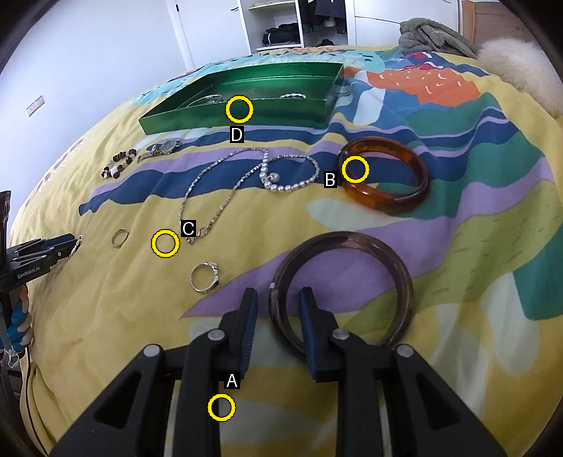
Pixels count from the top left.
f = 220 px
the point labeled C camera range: 14.7 cm
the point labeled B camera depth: 15.2 cm
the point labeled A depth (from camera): 7.6 cm
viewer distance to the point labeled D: 21.4 cm
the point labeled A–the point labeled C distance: 11.9 cm
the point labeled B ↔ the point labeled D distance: 15.3 cm
